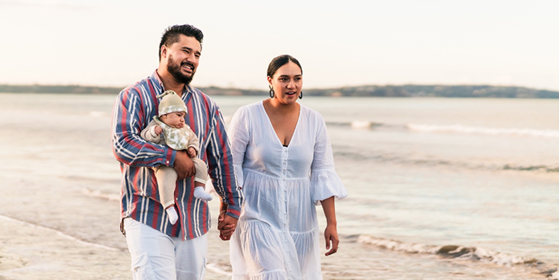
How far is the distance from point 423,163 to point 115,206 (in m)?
12.3

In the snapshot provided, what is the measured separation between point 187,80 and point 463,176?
47.8ft

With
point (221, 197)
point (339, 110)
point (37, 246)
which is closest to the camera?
point (221, 197)

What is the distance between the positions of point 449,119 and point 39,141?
29204 mm

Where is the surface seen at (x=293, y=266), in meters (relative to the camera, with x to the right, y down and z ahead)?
(0.09, 0.82, 4.15)

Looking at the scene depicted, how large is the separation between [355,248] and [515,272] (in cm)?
180

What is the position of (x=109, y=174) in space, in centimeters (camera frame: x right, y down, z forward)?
(-386, 77, 1457)

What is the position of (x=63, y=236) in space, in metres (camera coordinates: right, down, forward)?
(-2.65, 1.18, 7.87)

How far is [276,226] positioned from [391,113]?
157 ft

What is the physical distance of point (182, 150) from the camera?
125 inches

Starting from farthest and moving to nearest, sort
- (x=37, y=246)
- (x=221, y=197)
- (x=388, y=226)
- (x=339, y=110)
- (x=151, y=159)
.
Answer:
(x=339, y=110), (x=388, y=226), (x=37, y=246), (x=221, y=197), (x=151, y=159)

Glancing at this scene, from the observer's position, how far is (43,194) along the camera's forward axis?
36.7 feet

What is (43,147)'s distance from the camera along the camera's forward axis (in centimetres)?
2175

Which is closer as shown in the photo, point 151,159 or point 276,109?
point 151,159

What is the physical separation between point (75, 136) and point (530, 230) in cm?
2232

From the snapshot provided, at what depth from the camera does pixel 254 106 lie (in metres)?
4.33

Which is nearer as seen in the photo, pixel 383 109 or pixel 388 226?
pixel 388 226

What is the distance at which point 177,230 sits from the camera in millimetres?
3270

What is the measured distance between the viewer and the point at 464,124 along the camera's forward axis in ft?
129

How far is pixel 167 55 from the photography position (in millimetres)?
3348

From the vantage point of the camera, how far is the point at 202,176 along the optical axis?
3320mm

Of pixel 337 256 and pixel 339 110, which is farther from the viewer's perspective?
pixel 339 110

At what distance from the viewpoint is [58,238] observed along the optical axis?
770 centimetres
